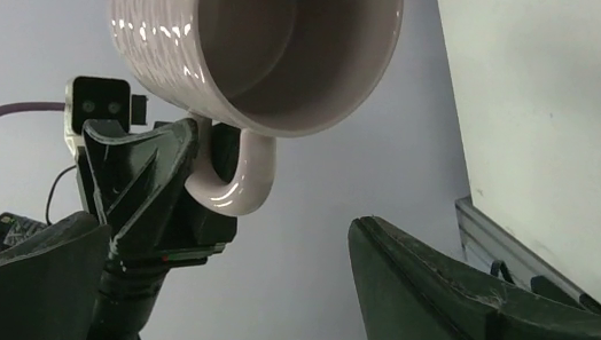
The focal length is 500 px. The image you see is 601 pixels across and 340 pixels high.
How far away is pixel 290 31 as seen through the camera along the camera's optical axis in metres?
0.227

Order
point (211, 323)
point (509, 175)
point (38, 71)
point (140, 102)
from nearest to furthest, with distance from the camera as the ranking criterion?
point (140, 102), point (509, 175), point (38, 71), point (211, 323)

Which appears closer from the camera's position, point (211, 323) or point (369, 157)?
point (369, 157)

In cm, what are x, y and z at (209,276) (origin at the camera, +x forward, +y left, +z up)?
(69.0, 12.9, -14.9)

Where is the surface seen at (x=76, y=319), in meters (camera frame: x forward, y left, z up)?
(0.118, 0.056, -0.037)

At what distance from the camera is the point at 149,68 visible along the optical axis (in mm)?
185

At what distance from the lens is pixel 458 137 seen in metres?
0.666

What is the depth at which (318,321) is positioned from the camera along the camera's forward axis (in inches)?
28.44

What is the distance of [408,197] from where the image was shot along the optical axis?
26.90 inches

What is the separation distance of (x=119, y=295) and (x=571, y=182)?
0.347 metres

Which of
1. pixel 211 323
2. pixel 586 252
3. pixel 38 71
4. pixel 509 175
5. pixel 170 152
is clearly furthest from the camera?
pixel 211 323

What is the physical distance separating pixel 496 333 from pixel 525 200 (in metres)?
0.467

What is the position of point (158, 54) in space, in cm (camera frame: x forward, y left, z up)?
(17.4, 5.1, 4.2)

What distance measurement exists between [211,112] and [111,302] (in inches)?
7.78

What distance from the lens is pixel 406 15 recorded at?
24.32 inches

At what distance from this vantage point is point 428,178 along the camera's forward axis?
0.678 metres

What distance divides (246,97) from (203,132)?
0.027m

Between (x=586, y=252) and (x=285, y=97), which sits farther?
(x=586, y=252)

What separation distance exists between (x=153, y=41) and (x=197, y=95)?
0.088 feet

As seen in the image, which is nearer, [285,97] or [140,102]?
[285,97]

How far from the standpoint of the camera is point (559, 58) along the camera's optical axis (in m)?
0.382

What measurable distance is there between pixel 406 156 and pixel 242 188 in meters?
0.495

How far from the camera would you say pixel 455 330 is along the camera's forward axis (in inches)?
3.32
